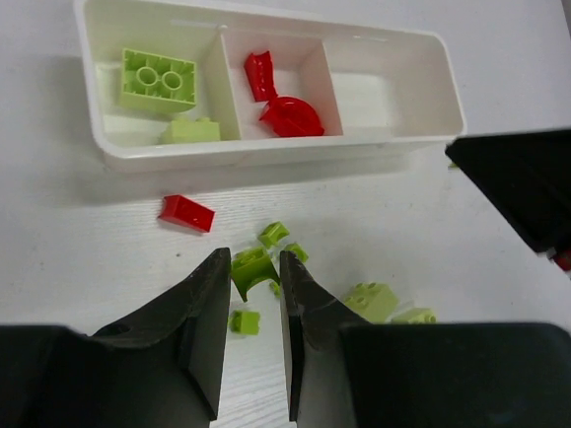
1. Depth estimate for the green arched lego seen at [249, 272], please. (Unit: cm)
14.8 centimeters.
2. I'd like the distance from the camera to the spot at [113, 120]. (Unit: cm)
25.4 centimeters.
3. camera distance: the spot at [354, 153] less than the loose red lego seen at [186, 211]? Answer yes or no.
No.
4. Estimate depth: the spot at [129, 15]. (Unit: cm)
22.2 centimeters.
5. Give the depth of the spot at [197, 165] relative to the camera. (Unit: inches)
10.4 inches.
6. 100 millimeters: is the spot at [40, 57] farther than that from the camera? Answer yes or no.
Yes.
